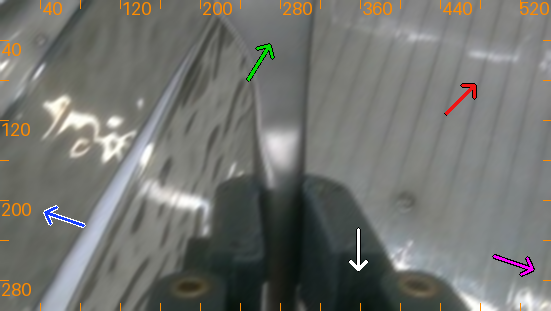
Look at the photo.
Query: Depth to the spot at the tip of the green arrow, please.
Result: ~3.2 inches
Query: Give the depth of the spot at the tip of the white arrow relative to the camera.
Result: ~2.8 inches
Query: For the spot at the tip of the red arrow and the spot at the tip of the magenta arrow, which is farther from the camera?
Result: the spot at the tip of the red arrow
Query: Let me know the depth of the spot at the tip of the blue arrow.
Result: ~6.3 inches
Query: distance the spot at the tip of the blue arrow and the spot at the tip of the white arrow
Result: ~5.2 inches
